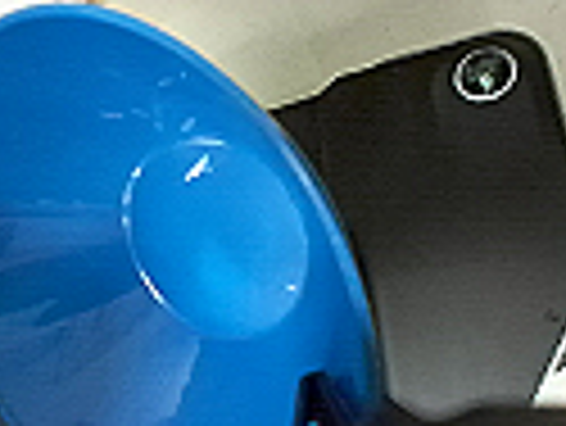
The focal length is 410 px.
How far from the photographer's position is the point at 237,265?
179 millimetres

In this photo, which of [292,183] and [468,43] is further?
[468,43]

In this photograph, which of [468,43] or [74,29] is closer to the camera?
[74,29]

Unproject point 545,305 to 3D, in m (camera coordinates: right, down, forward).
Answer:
(0.222, 0.079, 0.353)

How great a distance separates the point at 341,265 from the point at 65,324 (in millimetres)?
147

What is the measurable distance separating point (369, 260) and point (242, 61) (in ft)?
1.775

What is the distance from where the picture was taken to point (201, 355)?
19.0 cm

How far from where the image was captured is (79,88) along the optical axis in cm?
15.4

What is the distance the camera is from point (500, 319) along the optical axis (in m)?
0.367

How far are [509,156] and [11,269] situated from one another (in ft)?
1.314

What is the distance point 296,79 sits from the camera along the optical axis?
2.496 feet

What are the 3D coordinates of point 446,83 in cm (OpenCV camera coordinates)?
(16.6, -13.2, 42.2)

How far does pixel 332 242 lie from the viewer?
108mm

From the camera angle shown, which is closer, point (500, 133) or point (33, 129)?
point (33, 129)

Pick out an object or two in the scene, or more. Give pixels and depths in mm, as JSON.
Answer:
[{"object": "blue bowl", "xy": [133, 242], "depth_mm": 199}]

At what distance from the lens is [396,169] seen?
42.8cm

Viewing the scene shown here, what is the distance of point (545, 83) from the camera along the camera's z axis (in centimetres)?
38.6

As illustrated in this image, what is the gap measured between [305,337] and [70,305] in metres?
0.114
